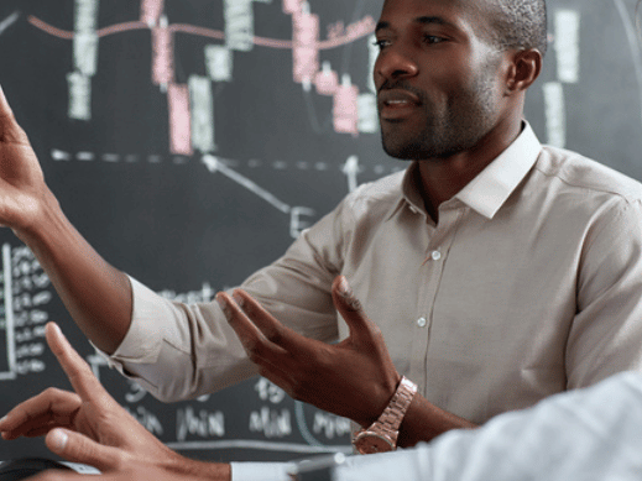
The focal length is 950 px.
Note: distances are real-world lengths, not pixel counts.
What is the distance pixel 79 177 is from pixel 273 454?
2.63ft

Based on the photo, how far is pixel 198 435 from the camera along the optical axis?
7.33 ft

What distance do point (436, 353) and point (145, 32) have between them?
1116mm

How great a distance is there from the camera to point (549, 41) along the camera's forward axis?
2.56 metres

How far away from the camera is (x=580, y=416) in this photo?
0.61m

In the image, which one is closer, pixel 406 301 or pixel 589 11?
pixel 406 301

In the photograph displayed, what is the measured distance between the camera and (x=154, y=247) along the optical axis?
223 cm

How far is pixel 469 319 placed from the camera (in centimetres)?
163

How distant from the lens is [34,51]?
7.20 feet

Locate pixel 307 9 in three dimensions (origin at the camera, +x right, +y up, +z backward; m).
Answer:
(-0.03, 0.58, -2.39)

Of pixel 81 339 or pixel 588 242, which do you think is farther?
pixel 81 339

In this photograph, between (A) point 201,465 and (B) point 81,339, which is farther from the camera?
(B) point 81,339

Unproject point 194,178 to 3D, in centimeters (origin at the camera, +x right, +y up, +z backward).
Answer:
(-30, 15, -226)

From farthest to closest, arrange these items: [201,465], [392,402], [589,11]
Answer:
[589,11] > [392,402] > [201,465]

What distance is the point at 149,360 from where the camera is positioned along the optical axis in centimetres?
170

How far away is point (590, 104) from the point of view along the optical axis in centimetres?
257

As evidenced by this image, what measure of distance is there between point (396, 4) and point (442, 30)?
0.11 meters

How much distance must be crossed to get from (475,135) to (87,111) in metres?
0.96

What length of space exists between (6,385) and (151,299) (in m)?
0.62

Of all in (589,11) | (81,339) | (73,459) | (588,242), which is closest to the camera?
(73,459)

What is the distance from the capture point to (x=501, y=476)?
59cm

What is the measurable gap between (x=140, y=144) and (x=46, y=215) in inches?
30.3

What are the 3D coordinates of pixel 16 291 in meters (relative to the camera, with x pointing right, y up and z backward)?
(-0.69, -0.12, -2.15)
